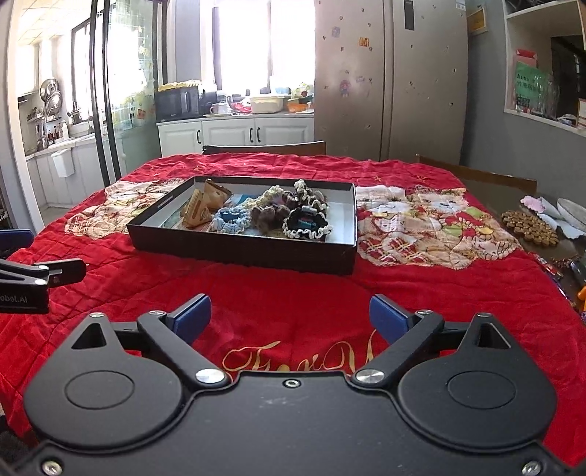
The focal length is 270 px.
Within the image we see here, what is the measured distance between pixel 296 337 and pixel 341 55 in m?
1.510

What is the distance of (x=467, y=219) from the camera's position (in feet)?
1.403

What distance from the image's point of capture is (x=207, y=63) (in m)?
2.090

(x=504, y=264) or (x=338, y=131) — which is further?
(x=338, y=131)

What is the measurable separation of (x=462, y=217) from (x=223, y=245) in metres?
0.417

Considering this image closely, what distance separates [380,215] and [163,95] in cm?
224.3

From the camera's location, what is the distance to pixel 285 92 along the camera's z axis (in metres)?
2.009

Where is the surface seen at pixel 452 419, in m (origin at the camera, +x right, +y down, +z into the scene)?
(0.031, 0.037, 0.036)

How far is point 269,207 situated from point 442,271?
0.833 feet

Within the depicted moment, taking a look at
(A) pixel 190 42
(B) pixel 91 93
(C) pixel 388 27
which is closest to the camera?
(C) pixel 388 27

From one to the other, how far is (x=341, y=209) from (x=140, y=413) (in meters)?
0.434

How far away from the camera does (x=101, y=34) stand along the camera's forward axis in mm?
1220

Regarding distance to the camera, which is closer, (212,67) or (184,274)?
(184,274)

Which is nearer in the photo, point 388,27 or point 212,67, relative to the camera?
point 388,27

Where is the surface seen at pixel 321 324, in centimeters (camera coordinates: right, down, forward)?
(2.8, 8.8, 24.6)

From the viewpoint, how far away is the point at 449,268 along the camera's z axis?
0.313m

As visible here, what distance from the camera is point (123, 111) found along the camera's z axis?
1.739m

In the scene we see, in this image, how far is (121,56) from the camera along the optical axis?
1.553 meters

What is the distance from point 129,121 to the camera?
1840 millimetres

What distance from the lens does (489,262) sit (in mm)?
314

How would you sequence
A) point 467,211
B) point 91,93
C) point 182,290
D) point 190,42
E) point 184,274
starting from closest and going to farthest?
point 182,290, point 184,274, point 467,211, point 91,93, point 190,42

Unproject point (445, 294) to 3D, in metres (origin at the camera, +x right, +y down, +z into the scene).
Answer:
(0.175, 0.073, 0.270)

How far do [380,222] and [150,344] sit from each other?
0.402m
